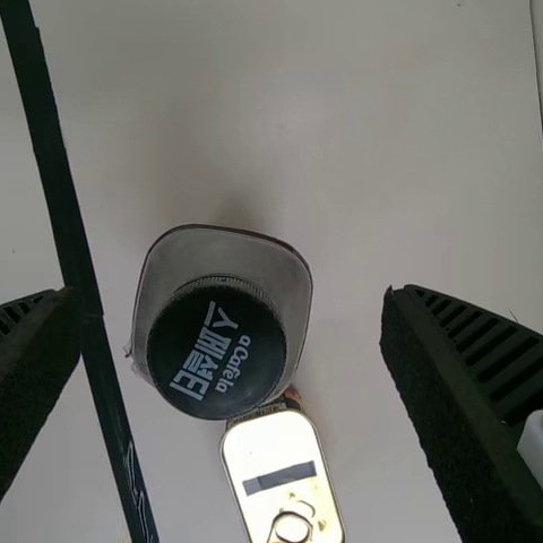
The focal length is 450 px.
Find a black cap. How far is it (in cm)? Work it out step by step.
Location: (217, 342)
Edges: (216, 276), (216, 419)
Apparent span = 419 - 276 = 143 px
Physical span: about 4.0 cm
Distance from the camera = focal length * physical span / apparent span = 450 * 4.0 / 143 = 12.6 cm
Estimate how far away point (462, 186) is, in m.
0.286
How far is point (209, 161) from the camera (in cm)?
27.5
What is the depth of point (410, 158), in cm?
28.2
